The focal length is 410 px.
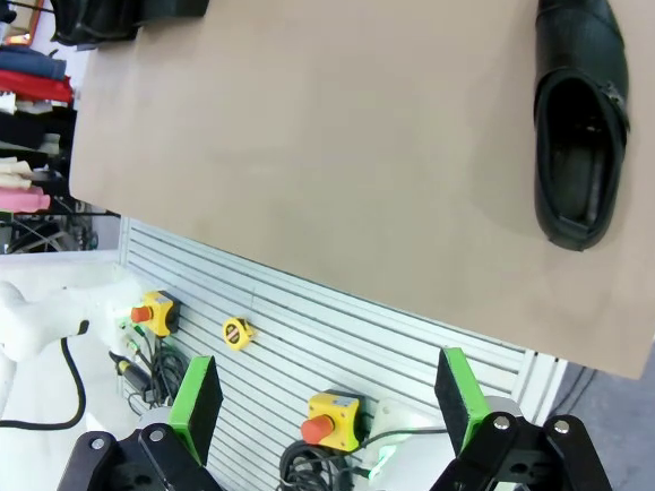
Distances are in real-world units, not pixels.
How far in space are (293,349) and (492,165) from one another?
47.0 centimetres

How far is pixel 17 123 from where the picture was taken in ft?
4.43

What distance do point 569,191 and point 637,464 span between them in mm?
1279

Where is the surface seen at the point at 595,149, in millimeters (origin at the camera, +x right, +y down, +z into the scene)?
(230, -81, 294)

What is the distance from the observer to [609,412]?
1.01m

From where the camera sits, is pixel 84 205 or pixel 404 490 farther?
pixel 84 205

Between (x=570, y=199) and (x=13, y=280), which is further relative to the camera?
(x=13, y=280)

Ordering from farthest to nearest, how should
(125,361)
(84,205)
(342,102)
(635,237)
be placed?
(84,205)
(125,361)
(342,102)
(635,237)

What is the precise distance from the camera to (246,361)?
77.1 cm

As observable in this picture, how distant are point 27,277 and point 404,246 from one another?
186.4 centimetres

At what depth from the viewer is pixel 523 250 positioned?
1.189 ft

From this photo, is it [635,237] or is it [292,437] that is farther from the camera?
[292,437]

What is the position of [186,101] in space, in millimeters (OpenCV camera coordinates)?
(-234, -239, 628)

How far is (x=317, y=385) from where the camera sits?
675 millimetres

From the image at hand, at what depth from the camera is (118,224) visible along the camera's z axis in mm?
2541

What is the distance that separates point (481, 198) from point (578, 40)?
180 mm

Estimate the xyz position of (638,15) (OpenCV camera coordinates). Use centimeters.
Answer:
(30.4, -22.3, 27.0)

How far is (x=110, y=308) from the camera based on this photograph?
2.835 ft

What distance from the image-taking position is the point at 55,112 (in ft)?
5.21

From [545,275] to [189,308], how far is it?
0.73m

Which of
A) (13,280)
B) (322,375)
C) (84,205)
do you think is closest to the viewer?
(322,375)

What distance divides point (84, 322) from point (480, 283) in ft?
2.74

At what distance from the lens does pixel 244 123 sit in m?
0.55
